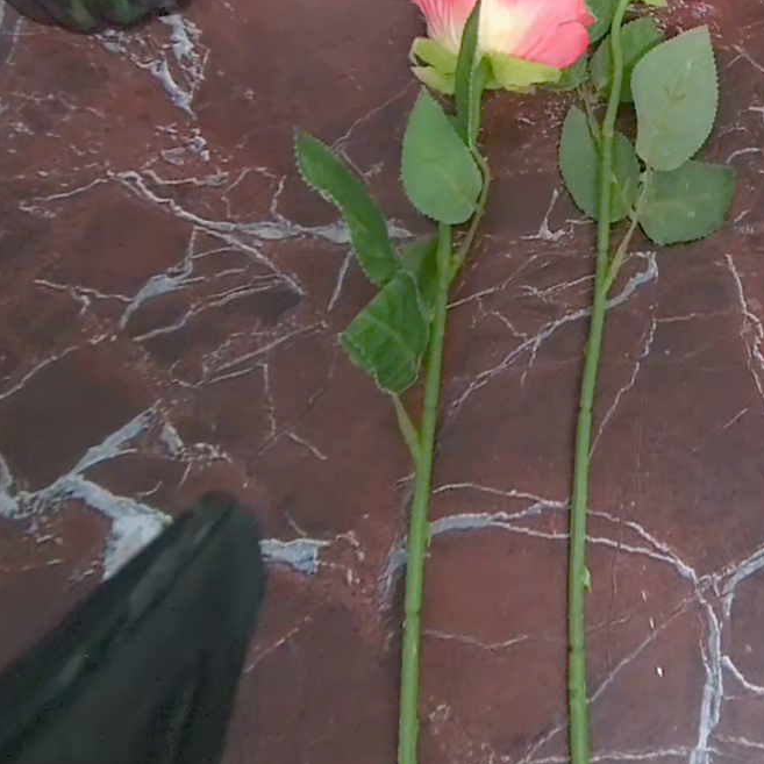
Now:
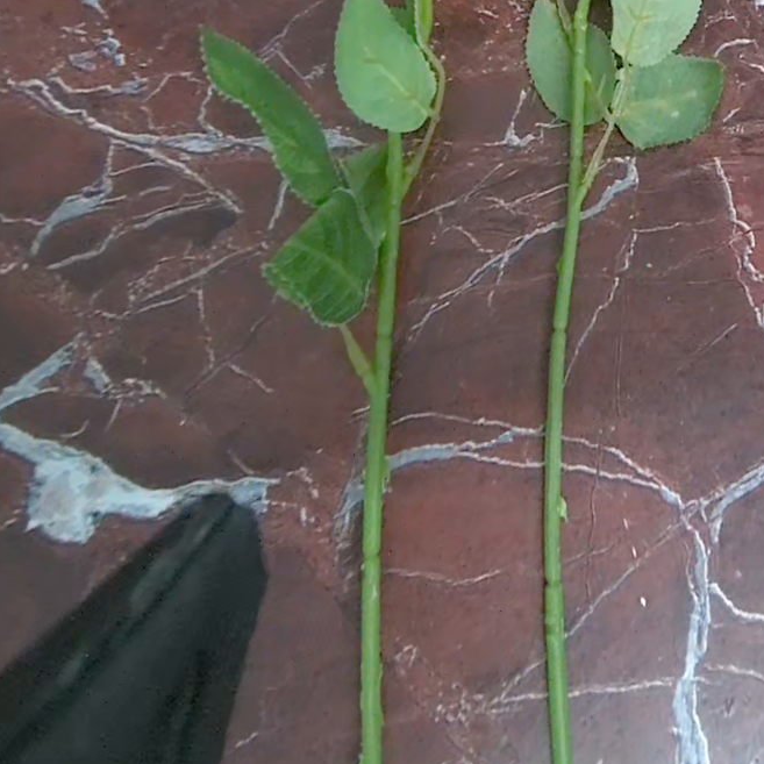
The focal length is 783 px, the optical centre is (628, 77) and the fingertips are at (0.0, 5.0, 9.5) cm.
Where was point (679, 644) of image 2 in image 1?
[693, 715]
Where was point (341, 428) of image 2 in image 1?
[386, 495]
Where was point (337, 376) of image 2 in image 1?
[385, 446]
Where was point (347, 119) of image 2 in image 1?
[404, 211]
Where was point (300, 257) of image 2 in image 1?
[370, 328]
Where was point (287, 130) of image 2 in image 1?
[360, 218]
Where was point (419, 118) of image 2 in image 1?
[467, 211]
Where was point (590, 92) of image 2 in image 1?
[615, 192]
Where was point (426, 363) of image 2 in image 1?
[464, 437]
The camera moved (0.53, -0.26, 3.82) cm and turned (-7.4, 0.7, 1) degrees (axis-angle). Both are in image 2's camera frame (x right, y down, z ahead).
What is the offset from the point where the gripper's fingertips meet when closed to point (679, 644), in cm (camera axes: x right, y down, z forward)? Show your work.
In image 1: (693, 715)
Lens distortion: small
Corrected for the turn = (693, 715) rotated by (7.4, -0.7, -1) degrees = (687, 560)
Disparity in y = 560 − 644 = -84 px
Pixels from centre = 560 − 77 = 483 px
Depth = (focal length × move down − pixels from centre × move ahead) / disparity = (783 × (-0.26) − 483 × 3.82) / (-84) = (-203.58 − 1845.06) / (-84) = -2048.64 / (-84) = 24.4 cm
Right of the camera ≈ 1.6 cm
Down from the camera ≈ 16.6 cm
Offset = (right, down, depth) − fingertips = (1.6, 16.6, 24.4) − (0.0, 5.0, 9.5) = (1.6, 11.6, 14.9) cm
Is that point where the fingertips would close? no
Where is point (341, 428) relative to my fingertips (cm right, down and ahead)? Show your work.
In image 1: (386, 495)
Lens distortion: small
Corrected for the turn = (386, 495) rotated by (7.4, -0.7, -1) degrees = (396, 378)
Disparity in x = 396 − 341 = 55 px
Pixels from centre = 396 − 628 = -232 px
Depth = (focal length × move right − pixels from centre × move ahead) / disparity = (783 × 0.53 − (-232) × 3.82) / 55 = (414.99 − (-886.24)) / 55 = 1301.23 / 55 = 23.7 cm
Right of the camera ≈ -8.7 cm
Down from the camera ≈ 9.9 cm
Offset = (right, down, depth) − fingertips = (-8.7, 9.9, 23.7) − (0.0, 5.0, 9.5) = (-8.7, 4.9, 14.2) cm
Is that point where the fingertips would close? no
